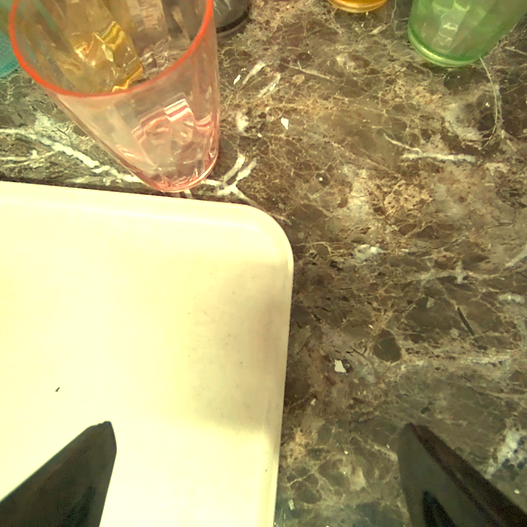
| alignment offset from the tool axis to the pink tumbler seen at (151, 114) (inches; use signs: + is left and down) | +1.7, -3.4 |
